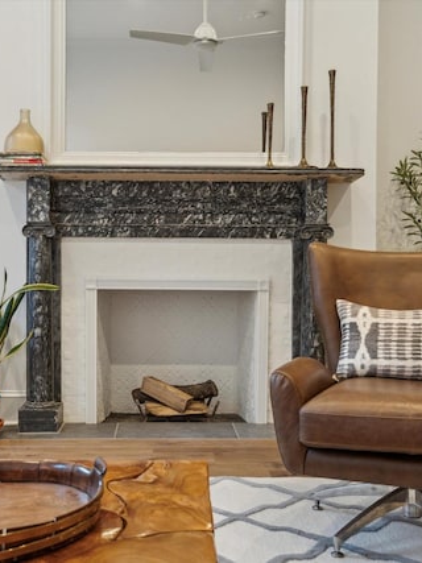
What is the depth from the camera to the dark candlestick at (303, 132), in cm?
298.0
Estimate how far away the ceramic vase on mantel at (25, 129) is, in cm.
293.9
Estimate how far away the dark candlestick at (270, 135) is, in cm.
303.9
